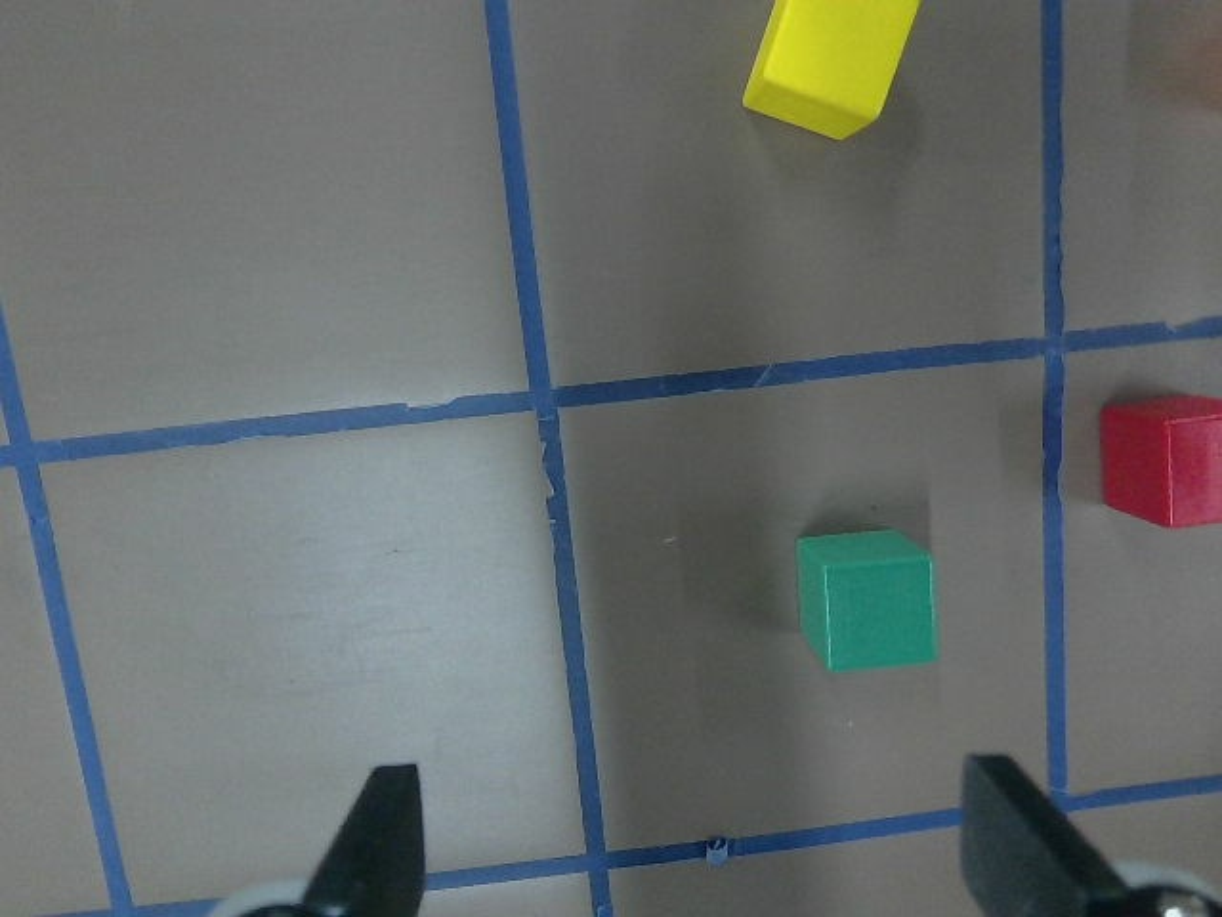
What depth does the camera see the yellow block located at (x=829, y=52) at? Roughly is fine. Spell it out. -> thirty-four centimetres
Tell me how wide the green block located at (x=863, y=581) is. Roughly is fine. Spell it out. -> six centimetres
